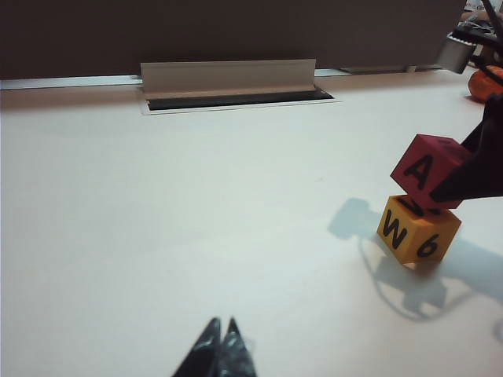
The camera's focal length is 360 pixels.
how far do the fingers have to go forward to get to the red block at (x=430, y=157)
Give it in cm. Return JSON.
=> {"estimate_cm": 22.9}
sideways move needed to align with the red block at (x=430, y=157)? Give it in cm. Return JSON. Positive means left.
=> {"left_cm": -15.9}
Distance from the jaw tips to the yellow block at (x=418, y=235) along the approach axis? Give it in cm. Return JSON.
=> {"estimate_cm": 21.1}
